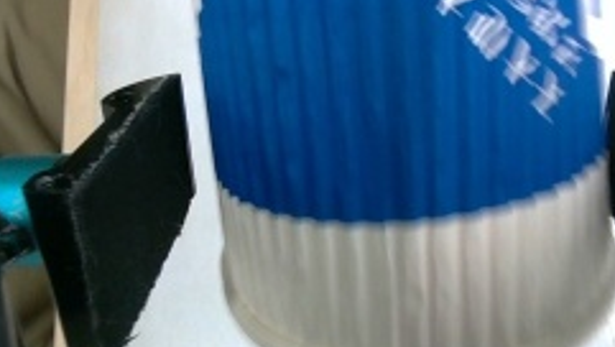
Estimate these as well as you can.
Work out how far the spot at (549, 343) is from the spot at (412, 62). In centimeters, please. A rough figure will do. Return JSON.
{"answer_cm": 5}
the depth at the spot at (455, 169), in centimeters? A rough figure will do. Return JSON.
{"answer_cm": 8}
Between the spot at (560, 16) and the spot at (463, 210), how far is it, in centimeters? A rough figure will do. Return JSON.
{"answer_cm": 3}
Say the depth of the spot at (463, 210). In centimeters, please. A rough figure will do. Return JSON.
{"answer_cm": 8}
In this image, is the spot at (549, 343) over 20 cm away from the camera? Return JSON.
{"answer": false}
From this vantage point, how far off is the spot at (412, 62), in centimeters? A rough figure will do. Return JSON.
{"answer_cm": 8}
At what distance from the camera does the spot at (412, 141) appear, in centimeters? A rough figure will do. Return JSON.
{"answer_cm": 8}
